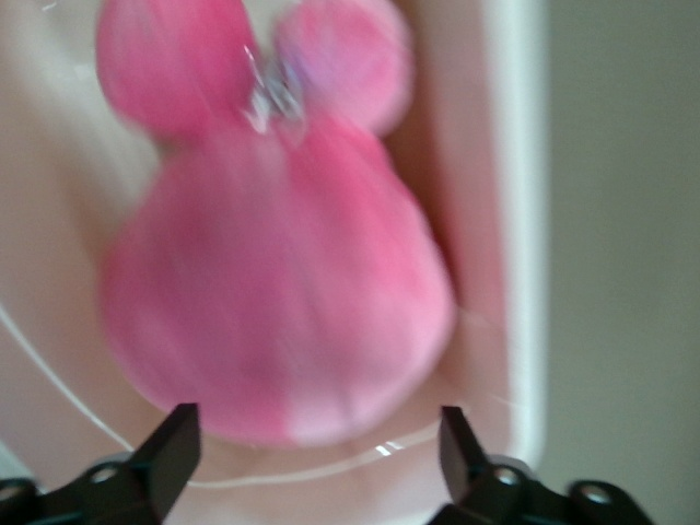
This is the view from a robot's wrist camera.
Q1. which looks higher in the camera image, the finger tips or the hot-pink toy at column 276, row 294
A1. The hot-pink toy at column 276, row 294

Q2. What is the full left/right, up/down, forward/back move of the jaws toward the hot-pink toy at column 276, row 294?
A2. Left by 25mm, up by 41mm and forward by 41mm

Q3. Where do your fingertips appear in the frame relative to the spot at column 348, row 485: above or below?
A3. Above

